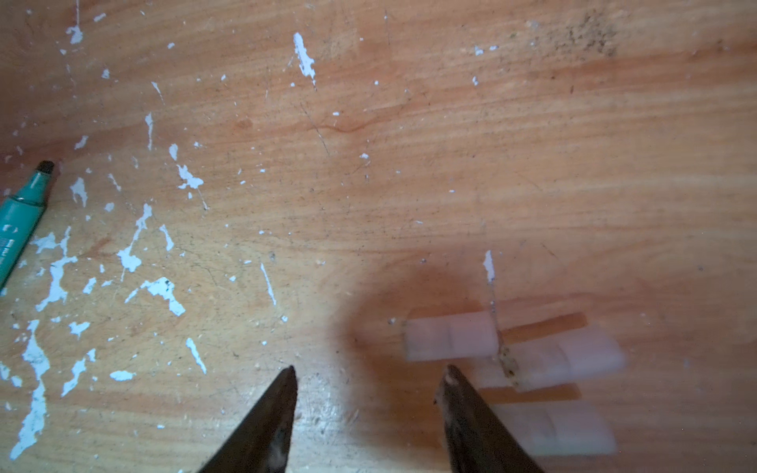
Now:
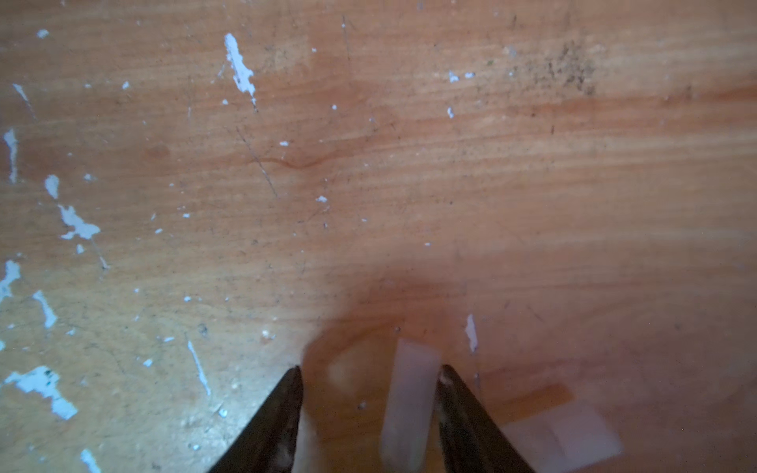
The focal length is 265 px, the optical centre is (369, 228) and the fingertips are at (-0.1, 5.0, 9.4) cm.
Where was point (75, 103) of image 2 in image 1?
[190, 93]
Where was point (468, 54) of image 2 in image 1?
[493, 30]
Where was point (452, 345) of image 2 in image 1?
[471, 275]
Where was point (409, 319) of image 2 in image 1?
[434, 252]
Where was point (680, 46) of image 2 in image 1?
[710, 3]
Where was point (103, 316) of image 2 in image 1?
[204, 243]
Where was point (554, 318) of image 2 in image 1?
[568, 256]
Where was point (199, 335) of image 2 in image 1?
[269, 259]
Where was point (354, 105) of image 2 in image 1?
[392, 80]
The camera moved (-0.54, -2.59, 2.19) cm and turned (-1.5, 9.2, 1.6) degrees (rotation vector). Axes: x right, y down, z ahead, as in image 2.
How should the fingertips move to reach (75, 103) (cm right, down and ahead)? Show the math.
Same point in image 1: (190, 93)
Lens distortion: small
Without the rotation = (190, 93) rotated by (1.5, -9.2, -1.6) degrees = (112, 71)
Shift in x = 112 - 75 = 37 px
Pixels from centre = 112 - 369 = -257 px
Depth = (focal length * move right - pixels from centre * move ahead) / shift = (265 * (-0.54) - (-257) * 2.19) / 37 = (-143.1 - (-562.83)) / 37 = 419.73 / 37 = 11.3 cm
Right of the camera: about -12.6 cm
Down from the camera: about -5.0 cm
From the fingertips = (right, down, depth) - fingertips = (-12.6, -5.0, 11.3) - (-0.1, 5.0, 9.4) = (-12.5, -10.0, 1.9) cm
Between the fingers? no
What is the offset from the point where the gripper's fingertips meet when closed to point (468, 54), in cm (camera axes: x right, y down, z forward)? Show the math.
Same point in image 1: (493, 30)
Lens distortion: small
Without the rotation = (493, 30) rotated by (1.5, -9.2, -1.6) degrees = (441, 28)
Shift in x = 441 - 468 = -27 px
Pixels from centre = 441 - 369 = 72 px
Depth = (focal length * move right - pixels from centre * move ahead) / shift = (265 * (-0.54) - 72 * 2.19) / (-27) = (-143.1 - 157.68) / (-27) = -300.78 / (-27) = 11.1 cm
Right of the camera: about 4.2 cm
Down from the camera: about -6.9 cm
From the fingertips = (right, down, depth) - fingertips = (4.2, -6.9, 11.1) - (-0.1, 5.0, 9.4) = (4.3, -11.9, 1.7) cm
Between the fingers? no
